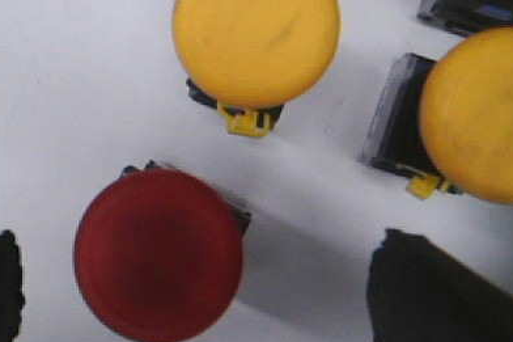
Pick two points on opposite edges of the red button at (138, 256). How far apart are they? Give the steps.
True span ≈ 3.8 cm
Endpoints: (75, 256), (242, 256)
Span in pixels = 242 - 75 = 167 px
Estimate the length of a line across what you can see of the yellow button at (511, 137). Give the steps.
True span ≈ 3.8 cm
Endpoints: (511, 28), (511, 202)
Span in pixels = 202 - 28 = 174 px
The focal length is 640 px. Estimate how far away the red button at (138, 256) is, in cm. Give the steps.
Depth = focal length · true span / span in pixels = 640 · 3.8 / 167 = 14.6 cm
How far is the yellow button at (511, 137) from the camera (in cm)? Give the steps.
Depth = focal length · true span / span in pixels = 640 · 3.8 / 174 = 14.0 cm
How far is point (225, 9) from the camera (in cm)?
14.5
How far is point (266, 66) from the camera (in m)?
0.144
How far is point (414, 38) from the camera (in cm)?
21.6
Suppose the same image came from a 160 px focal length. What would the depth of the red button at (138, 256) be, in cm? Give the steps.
Depth = focal length · true span / span in pixels = 160 · 3.8 / 167 = 3.6 cm
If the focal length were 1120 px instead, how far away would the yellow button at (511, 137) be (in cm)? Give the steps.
Depth = focal length · true span / span in pixels = 1120 · 3.8 / 174 = 24.5 cm
